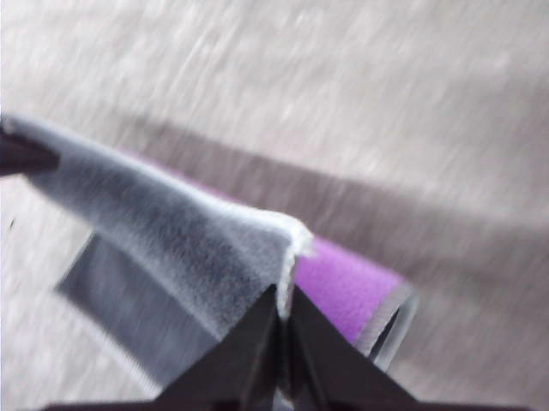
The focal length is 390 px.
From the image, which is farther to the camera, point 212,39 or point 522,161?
point 212,39

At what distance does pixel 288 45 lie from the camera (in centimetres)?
24.7

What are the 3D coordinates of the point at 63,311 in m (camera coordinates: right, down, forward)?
(-0.160, 0.078, 0.285)

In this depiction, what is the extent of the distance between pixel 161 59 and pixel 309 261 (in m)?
0.24

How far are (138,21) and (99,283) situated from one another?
0.24 metres

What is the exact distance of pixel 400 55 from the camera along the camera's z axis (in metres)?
0.20

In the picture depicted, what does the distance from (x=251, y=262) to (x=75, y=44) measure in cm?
39.6

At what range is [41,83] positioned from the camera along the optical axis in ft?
1.45

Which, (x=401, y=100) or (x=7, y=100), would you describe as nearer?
(x=401, y=100)

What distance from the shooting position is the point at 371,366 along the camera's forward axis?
77mm

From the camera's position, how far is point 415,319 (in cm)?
15.8

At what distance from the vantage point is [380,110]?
0.20 metres

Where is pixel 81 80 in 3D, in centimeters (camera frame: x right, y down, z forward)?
(-20.1, -12.5, 39.0)

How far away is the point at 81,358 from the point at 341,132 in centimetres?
22.3

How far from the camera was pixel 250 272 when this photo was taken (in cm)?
15.9

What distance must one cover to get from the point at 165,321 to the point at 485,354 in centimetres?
16.6

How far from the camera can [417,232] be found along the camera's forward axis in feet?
0.55

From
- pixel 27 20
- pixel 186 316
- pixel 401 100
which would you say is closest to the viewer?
pixel 401 100

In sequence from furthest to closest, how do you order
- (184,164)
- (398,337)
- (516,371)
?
1. (184,164)
2. (398,337)
3. (516,371)

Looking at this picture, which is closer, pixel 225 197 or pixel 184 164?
pixel 225 197

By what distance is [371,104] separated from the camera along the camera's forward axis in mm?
200

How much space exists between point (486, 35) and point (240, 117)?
0.464ft

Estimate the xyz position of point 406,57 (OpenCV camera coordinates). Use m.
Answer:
(0.063, -0.074, 0.198)
